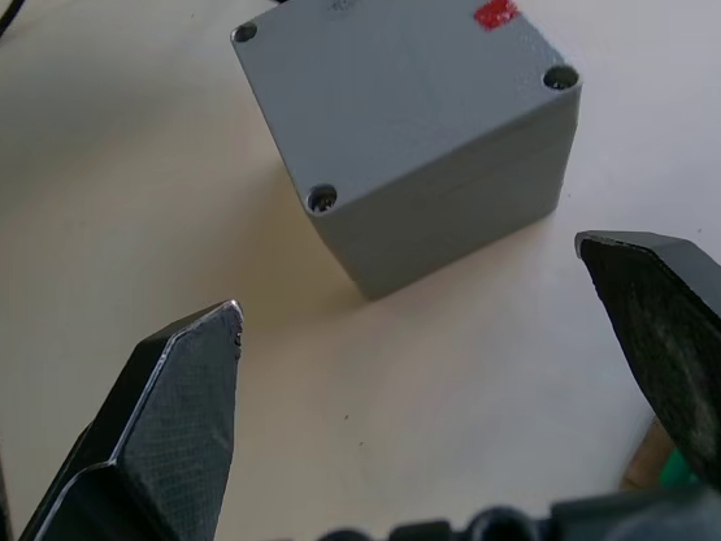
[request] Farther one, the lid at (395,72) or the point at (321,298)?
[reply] the point at (321,298)
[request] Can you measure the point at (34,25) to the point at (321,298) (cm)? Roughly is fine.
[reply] roughly 24 centimeters
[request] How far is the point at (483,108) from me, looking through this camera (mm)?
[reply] roughly 122 millimeters
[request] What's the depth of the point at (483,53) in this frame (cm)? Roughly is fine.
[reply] roughly 13 centimeters
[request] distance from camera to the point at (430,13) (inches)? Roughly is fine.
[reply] roughly 6 inches
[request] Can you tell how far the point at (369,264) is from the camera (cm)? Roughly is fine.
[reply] roughly 15 centimeters
